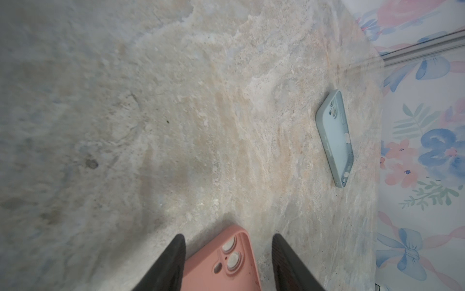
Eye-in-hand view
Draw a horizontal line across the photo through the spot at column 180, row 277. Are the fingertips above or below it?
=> above
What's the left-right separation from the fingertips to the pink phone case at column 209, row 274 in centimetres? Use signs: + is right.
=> -1.4
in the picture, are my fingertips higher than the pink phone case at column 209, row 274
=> yes
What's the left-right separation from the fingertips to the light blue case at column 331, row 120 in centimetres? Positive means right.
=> 16.9
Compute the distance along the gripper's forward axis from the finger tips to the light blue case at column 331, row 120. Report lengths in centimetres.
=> 18.9
